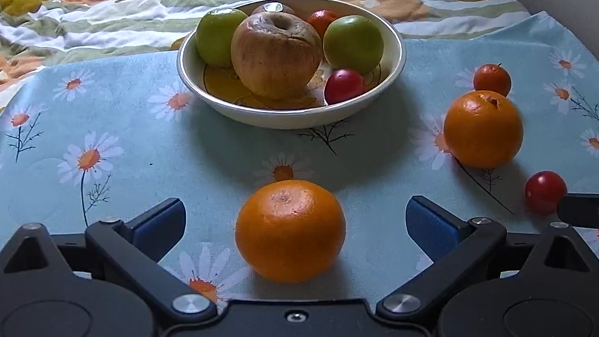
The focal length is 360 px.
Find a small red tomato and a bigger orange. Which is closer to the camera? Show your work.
Small red tomato: at (545, 189), depth ≈ 19.5 cm
Bigger orange: at (290, 226), depth ≈ 16.8 cm
Compare the depths: 16.8 < 19.5
Closer to the camera: bigger orange
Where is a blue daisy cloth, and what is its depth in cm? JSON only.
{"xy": [104, 137], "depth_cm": 27.7}
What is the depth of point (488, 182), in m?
0.230
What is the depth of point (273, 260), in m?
0.167
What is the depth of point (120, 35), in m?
0.810
